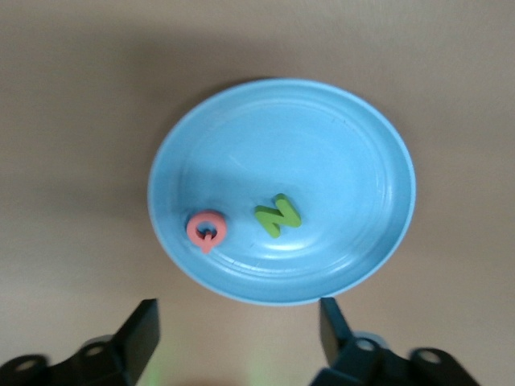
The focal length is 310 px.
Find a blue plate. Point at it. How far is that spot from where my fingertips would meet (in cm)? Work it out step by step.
Where the fingertips would meet: pixel (238, 307), depth: about 16.4 cm
Blue plate: pixel (306, 141), depth: about 22.6 cm
Ahead = object depth - fingertip depth = 22.6 - 16.4 = 6.2 cm
Right of the fingertips: about 4.5 cm
Down from the fingertips: about -9.8 cm
Distance = sqrt(ahead^2 + right^2 + down^2) = sqrt(6.2^2 + 4.5^2 + (-9.8)^2) = 12.4 cm
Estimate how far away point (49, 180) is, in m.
0.25
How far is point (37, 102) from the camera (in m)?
0.22
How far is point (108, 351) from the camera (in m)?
0.11
